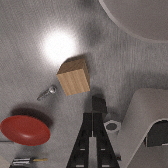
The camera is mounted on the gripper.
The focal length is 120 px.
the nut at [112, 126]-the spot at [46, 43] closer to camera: The spot at [46, 43].
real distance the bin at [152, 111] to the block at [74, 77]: 0.126 metres.
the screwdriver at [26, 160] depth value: 0.358 metres.
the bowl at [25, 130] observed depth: 0.294 metres.
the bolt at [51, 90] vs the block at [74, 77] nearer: The block.
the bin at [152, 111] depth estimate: 0.173 metres.
